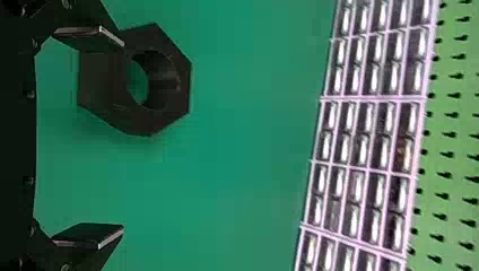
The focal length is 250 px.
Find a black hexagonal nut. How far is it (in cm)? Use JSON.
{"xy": [105, 97], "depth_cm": 17.7}
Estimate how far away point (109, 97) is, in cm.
17.7
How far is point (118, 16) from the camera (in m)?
0.229
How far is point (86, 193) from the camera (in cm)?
22.2
